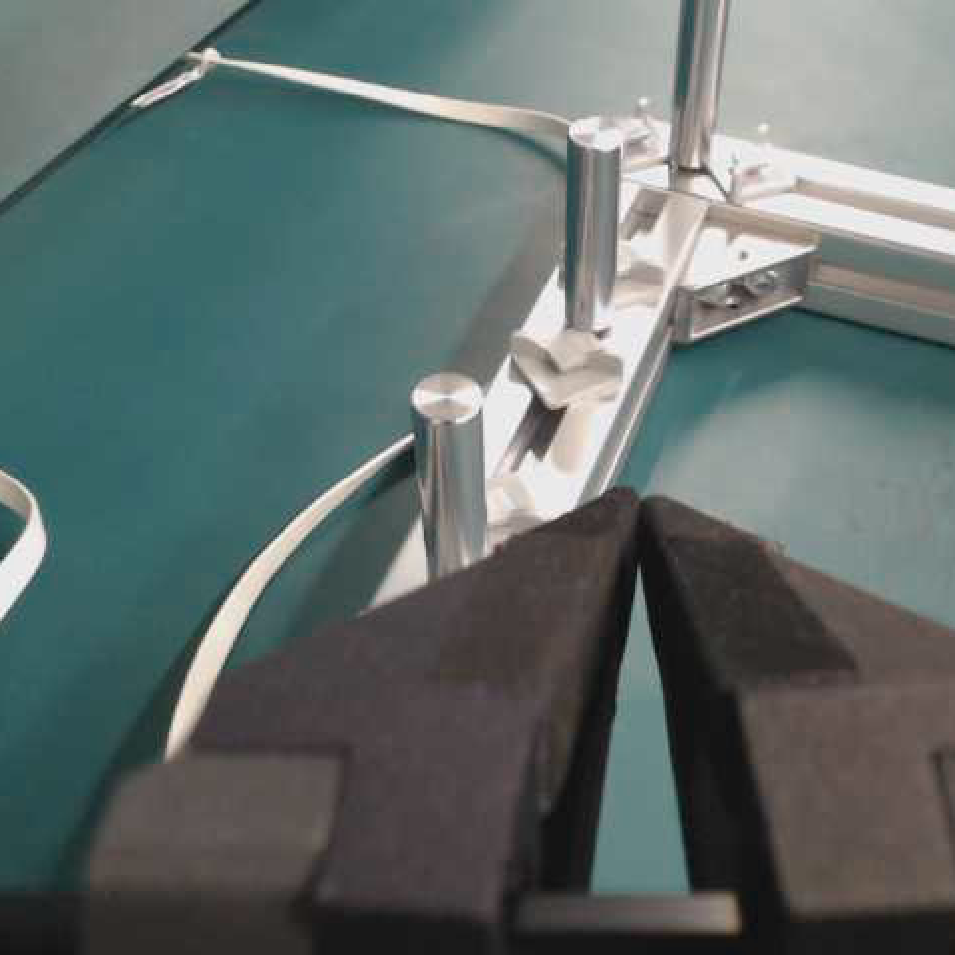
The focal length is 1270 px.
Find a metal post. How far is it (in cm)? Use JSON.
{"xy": [446, 402], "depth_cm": 20.6}
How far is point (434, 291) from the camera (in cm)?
35.2
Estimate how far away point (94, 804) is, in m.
0.091
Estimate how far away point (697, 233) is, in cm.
32.8
